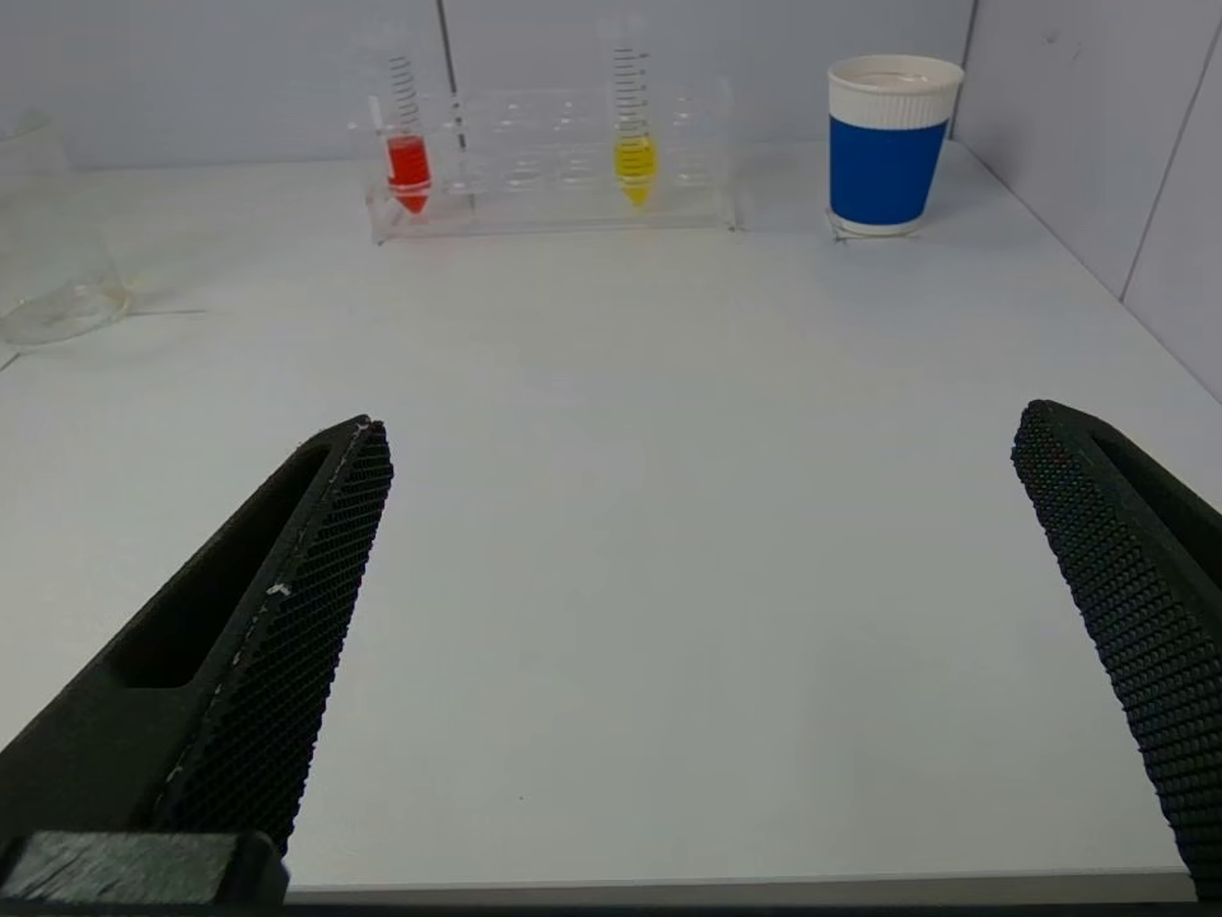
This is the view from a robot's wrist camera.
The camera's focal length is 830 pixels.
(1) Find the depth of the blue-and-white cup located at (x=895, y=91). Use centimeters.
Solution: It's roughly 45.5 centimeters from the lens.
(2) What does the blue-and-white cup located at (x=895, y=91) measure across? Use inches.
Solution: Around 2.5 inches, I'd say.
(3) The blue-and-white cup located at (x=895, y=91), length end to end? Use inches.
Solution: Looks like 4.4 inches.
